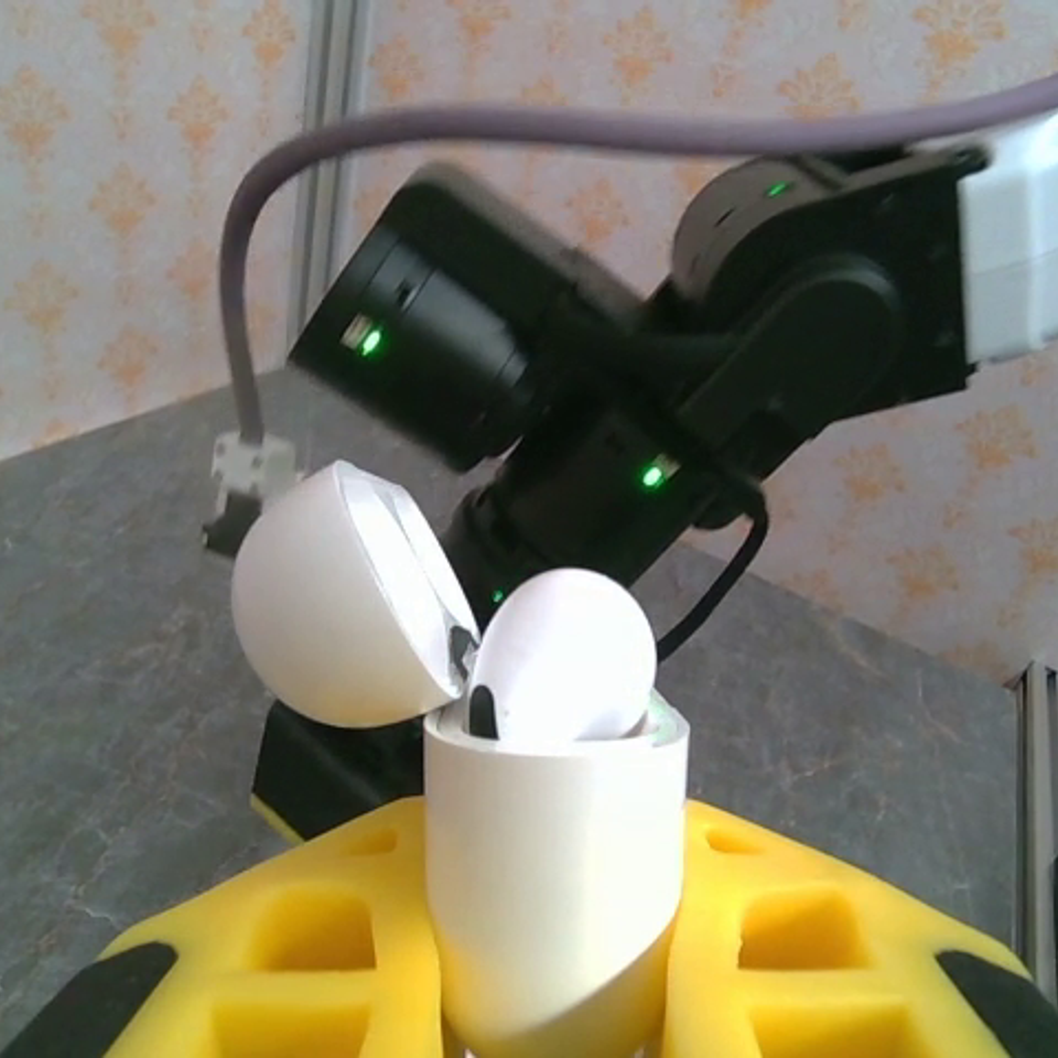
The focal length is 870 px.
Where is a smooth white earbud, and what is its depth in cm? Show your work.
Pixel: (567, 660)
Edges: (477, 659), (655, 659)
Size in the image = 655 − 477 = 178 px
Actual size ≈ 1.5 cm
Depth = focal length × actual size / size in the image = 870 × 1.5 / 178 = 7.3 cm
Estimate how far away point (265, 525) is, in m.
0.067
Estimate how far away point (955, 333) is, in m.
0.212
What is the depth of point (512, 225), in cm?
22.3
